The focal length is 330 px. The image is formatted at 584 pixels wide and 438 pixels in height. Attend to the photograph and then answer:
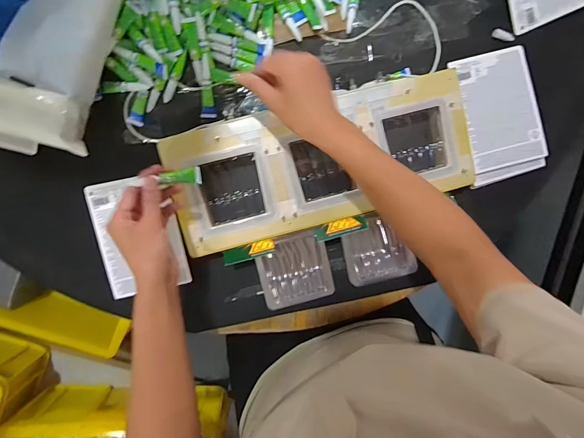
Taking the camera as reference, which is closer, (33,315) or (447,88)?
(447,88)

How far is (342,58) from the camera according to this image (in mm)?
495

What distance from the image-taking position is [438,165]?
49.0 centimetres

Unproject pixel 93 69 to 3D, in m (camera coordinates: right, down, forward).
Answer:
(-0.245, -0.185, 0.413)

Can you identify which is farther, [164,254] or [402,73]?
[402,73]

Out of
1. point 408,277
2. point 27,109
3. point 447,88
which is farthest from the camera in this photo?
point 408,277

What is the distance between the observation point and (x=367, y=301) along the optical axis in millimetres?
537

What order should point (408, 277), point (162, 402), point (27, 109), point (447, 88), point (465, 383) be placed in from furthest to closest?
1. point (408, 277)
2. point (447, 88)
3. point (27, 109)
4. point (162, 402)
5. point (465, 383)

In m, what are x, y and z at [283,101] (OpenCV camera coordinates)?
(-0.010, -0.127, 0.359)

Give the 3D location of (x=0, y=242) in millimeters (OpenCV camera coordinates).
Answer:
(-413, 34, 474)

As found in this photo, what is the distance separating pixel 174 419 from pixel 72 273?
330 mm

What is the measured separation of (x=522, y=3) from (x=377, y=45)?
0.227 m

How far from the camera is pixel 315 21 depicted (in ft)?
1.540

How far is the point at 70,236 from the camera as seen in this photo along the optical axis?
0.530 metres

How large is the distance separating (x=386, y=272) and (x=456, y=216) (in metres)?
0.169

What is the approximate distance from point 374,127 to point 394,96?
0.050 m

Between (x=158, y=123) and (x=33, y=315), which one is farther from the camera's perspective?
(x=33, y=315)

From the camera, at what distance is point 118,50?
1.489 ft

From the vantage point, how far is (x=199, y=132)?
458 millimetres

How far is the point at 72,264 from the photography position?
0.548 m

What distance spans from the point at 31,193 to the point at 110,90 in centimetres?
19.0

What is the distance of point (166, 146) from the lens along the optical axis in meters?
0.453

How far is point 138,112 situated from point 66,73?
0.316 ft
